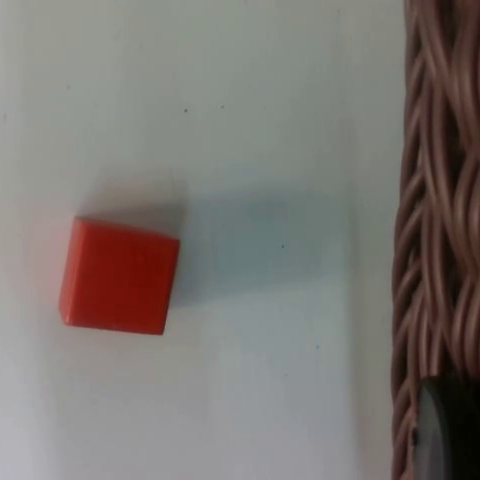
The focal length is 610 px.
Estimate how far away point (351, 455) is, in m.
0.24
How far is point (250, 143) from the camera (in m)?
0.21
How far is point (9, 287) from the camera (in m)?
0.19
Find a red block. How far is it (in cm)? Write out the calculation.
Location: (120, 267)
Edge pixels: (66, 269), (171, 288)
Span in the image = sqrt((171 - 66)^2 + (288 - 269)^2) = 107 px
Physical span: about 3.1 cm
Distance = focal length * physical span / span in the image = 610 * 3.1 / 107 = 17.7 cm
